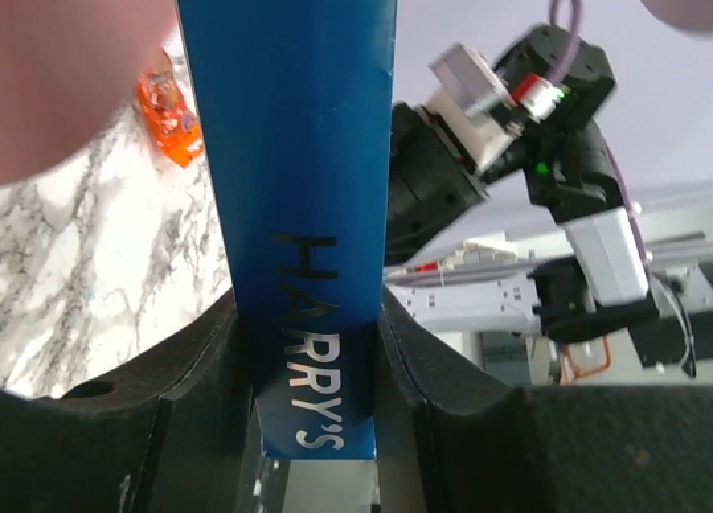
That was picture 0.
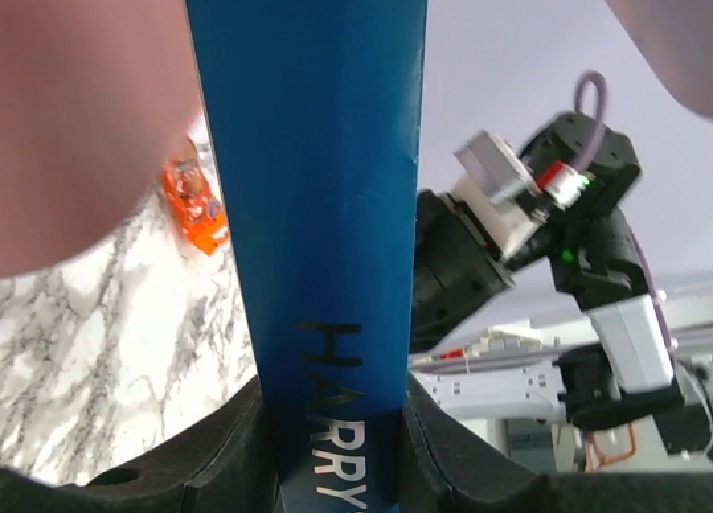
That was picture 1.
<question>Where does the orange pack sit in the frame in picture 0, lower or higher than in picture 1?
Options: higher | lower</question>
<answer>higher</answer>
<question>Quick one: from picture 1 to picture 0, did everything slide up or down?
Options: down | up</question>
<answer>up</answer>
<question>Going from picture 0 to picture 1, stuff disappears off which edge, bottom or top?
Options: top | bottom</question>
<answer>bottom</answer>
